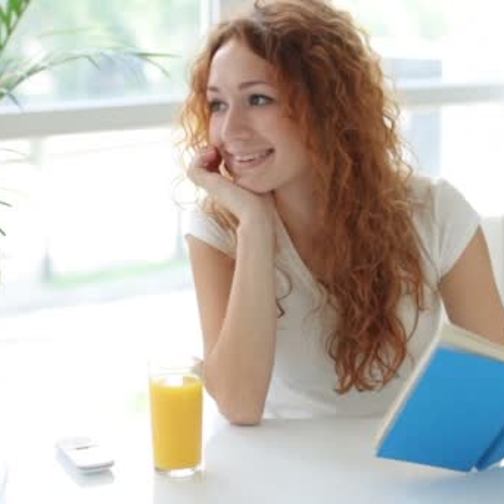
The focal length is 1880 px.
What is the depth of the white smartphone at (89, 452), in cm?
207.1
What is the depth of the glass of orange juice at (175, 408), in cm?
203.7
